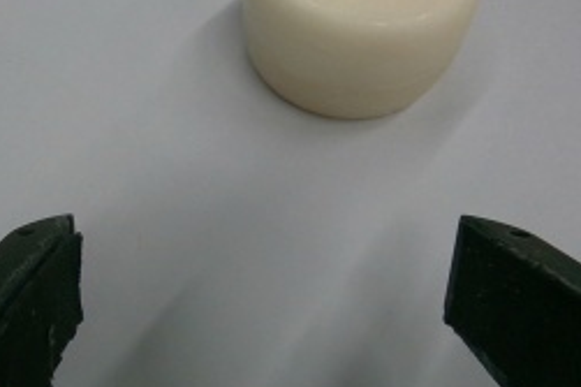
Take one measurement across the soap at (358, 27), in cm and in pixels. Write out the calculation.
Actual size ≈ 6.0 cm
Endpoints: (244, 27), (466, 27)
Size in the image = 466 − 244 = 222 px
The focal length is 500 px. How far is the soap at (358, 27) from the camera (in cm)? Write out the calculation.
Depth = focal length × actual size / size in the image = 500 × 6.0 / 222 = 13.5 cm
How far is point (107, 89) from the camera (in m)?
0.168
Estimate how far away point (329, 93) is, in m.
0.142
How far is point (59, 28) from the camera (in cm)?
18.1
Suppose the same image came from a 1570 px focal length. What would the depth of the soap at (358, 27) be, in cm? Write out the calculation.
Depth = focal length × actual size / size in the image = 1570 × 6.0 / 222 = 42.4 cm
